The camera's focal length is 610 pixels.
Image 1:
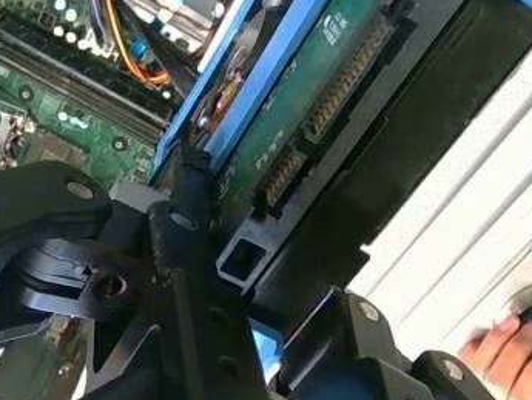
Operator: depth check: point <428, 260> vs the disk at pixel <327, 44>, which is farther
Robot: point <428, 260>
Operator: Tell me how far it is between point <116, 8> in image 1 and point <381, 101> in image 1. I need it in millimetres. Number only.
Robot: 275
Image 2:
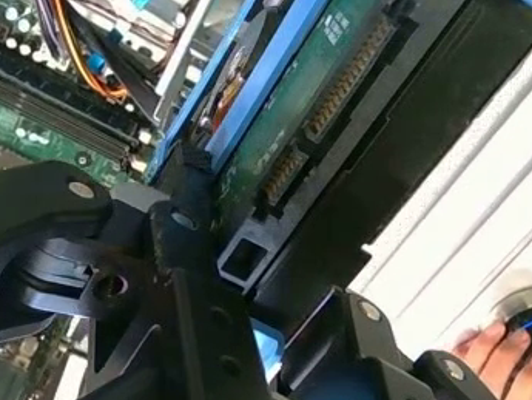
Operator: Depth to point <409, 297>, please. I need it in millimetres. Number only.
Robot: 496
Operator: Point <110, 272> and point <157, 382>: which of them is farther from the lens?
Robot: point <110, 272>
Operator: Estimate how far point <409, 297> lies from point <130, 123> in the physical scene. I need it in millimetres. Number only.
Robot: 260
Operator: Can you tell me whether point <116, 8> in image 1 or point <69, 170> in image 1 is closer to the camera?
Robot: point <69, 170> in image 1
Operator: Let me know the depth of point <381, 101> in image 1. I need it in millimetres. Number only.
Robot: 121
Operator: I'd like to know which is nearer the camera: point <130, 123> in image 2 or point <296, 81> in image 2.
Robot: point <296, 81> in image 2
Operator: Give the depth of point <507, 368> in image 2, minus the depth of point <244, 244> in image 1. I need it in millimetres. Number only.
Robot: 329
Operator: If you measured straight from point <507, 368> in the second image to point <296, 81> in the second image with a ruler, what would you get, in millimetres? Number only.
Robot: 399
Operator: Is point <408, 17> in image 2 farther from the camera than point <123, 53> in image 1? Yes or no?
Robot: no
